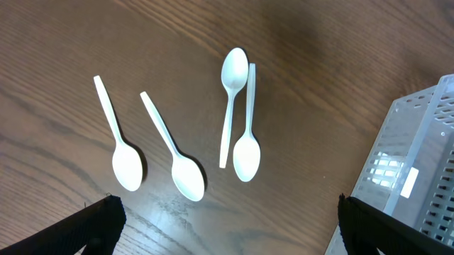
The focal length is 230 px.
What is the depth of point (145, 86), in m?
0.327
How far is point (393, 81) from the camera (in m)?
0.350
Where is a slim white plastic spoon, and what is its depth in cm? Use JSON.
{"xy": [246, 149], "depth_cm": 31.9}
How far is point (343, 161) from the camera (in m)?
0.336
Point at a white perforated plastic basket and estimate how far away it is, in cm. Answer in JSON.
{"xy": [401, 162], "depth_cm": 26.7}
